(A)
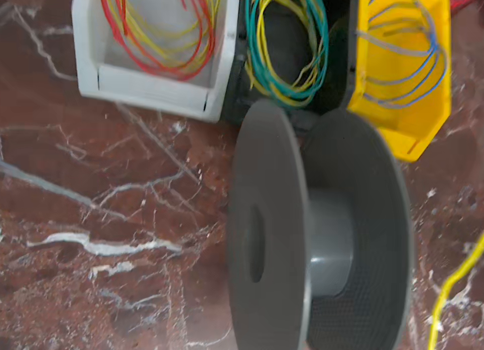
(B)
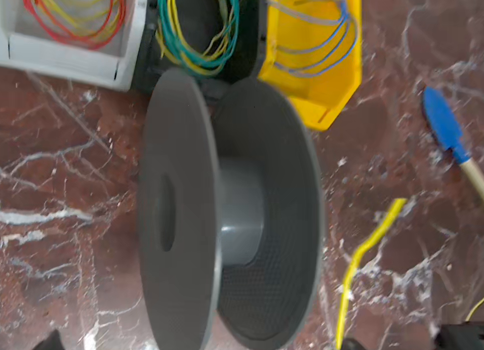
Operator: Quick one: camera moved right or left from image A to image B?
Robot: right
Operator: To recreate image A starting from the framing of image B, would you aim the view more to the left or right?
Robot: left
